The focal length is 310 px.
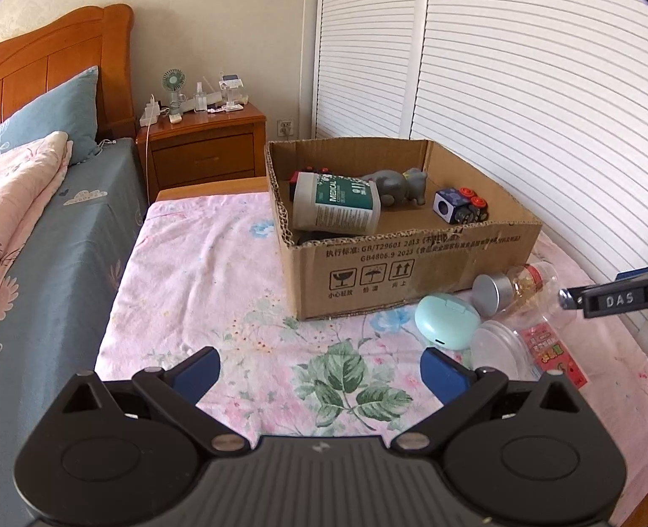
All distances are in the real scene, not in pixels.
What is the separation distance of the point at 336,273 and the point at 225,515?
192 mm

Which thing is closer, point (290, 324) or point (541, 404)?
point (541, 404)

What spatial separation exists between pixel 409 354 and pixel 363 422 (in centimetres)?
6.9

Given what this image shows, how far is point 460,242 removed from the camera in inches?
9.35

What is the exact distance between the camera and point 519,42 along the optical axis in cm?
40.4

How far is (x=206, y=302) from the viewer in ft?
0.867

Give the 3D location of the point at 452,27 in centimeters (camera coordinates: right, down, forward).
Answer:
(30.1, -55.5, 53.2)

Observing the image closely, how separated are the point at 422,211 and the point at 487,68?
0.442 metres

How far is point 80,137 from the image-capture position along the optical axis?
29.64 inches

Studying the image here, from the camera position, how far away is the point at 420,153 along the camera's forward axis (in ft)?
1.469

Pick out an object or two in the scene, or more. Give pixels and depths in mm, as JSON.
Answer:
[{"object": "red printed label", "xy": [554, 354], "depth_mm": 216}]

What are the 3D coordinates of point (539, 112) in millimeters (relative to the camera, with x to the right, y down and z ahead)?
(402, -286, 435)

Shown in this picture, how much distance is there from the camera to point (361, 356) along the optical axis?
0.229 m

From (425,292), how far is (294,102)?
142.9cm

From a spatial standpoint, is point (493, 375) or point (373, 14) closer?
point (493, 375)

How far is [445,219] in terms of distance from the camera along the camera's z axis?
0.348 meters

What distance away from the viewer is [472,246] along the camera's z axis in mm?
244
